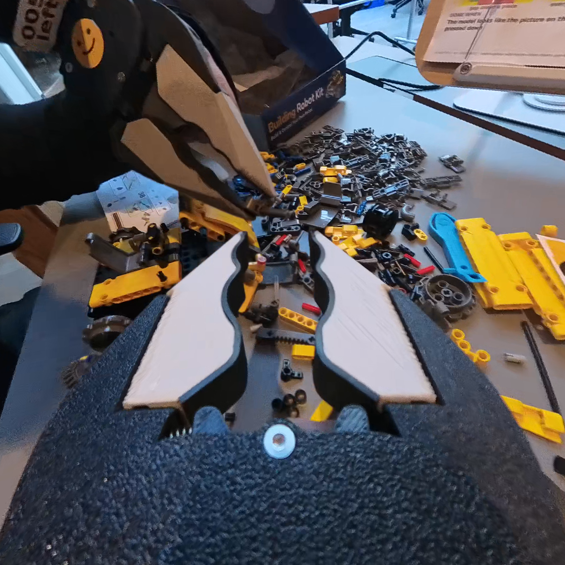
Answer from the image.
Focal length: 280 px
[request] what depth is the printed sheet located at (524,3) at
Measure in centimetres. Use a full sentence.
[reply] From the viewpoint of this photo, the printed sheet located at (524,3) is 27.5 centimetres away.
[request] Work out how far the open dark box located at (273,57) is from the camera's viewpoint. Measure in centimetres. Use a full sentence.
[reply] The camera depth at the open dark box located at (273,57) is 46.4 centimetres.
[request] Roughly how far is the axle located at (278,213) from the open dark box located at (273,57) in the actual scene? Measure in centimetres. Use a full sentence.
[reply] The distance from the axle located at (278,213) to the open dark box located at (273,57) is 46.0 centimetres.
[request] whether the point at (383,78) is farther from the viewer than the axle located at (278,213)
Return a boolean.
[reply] true
